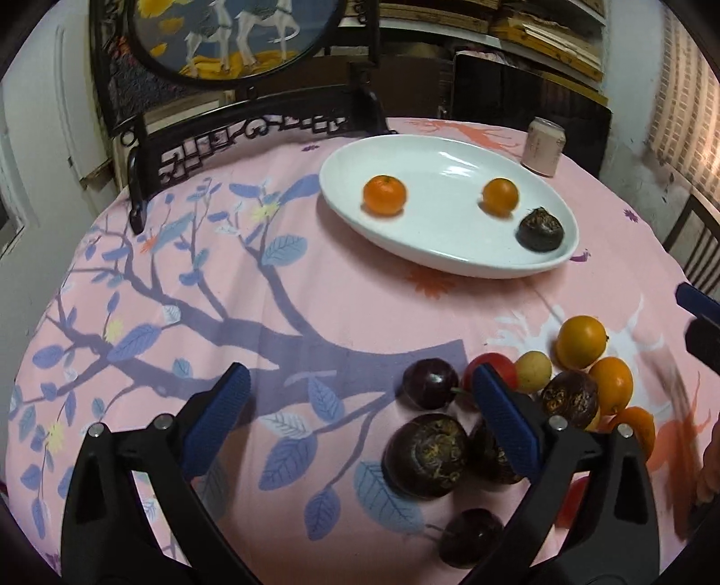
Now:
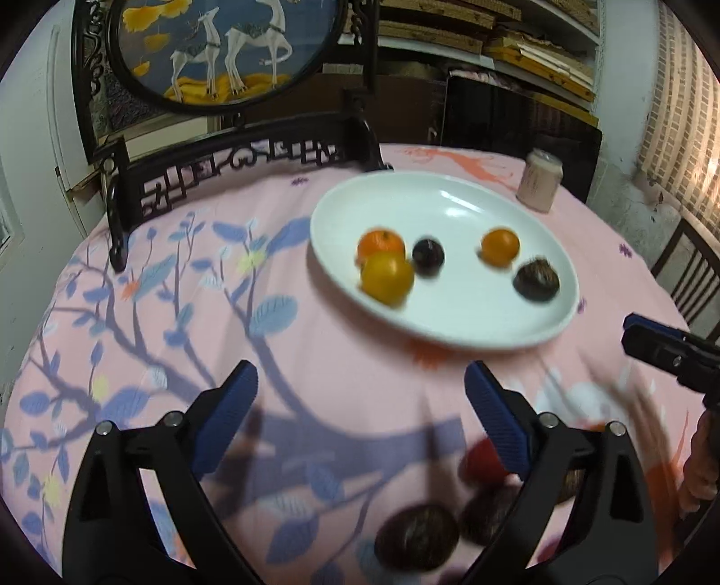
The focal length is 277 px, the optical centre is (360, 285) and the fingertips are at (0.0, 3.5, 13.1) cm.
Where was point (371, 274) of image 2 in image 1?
[375, 207]
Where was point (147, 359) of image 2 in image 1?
[162, 300]
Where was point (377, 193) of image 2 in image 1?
[382, 150]
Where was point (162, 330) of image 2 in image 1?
[178, 273]
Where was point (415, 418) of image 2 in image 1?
[418, 340]
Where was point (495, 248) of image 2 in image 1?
[494, 196]
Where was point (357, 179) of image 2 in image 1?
[363, 140]
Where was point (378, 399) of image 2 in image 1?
[381, 321]
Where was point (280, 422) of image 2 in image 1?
[285, 340]
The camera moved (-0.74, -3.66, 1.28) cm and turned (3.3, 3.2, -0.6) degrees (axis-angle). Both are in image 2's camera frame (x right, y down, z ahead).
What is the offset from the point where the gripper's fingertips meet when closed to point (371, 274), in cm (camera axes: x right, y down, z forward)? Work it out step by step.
In image 1: (375, 207)
Lens distortion: small
Corrected for the turn = (375, 207) rotated by (-3.3, -3.2, 0.6) degrees = (360, 224)
Disparity in y = 224 − 274 = -50 px
Pixels from centre = 224 − 285 = -61 px
Depth = (focal length × move down − pixels from centre × move ahead) ÷ disparity = (277 × (-3.66) − (-61) × 1.28) ÷ (-50) = (-1013.82 − (-78.08)) ÷ (-50) = -935.74 ÷ (-50) = 18.7 cm
Right of the camera = (x − centre x) × depth ÷ focal length = (371 − 360) × 18.7 ÷ 277 = 0.7 cm
Down from the camera = (y − centre y) × depth ÷ focal length = (274 − 285) × 18.7 ÷ 277 = -0.7 cm
Offset = (right, down, depth) − fingertips = (0.7, -0.7, 18.7) − (0.0, 3.5, 13.1) = (0.7, -4.2, 5.6) cm
Between the fingers? no
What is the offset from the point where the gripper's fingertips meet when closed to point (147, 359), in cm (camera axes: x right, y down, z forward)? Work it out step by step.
In image 1: (162, 300)
Lens distortion: too large to triangulate
Estimated depth ≈ 15.7 cm
Right of the camera ≈ -15.9 cm
Down from the camera ≈ 5.5 cm
Offset = (right, down, depth) − fingertips = (-15.9, 5.5, 15.7) − (0.0, 3.5, 13.1) = (-15.9, 2.0, 2.6) cm
Between the fingers? no
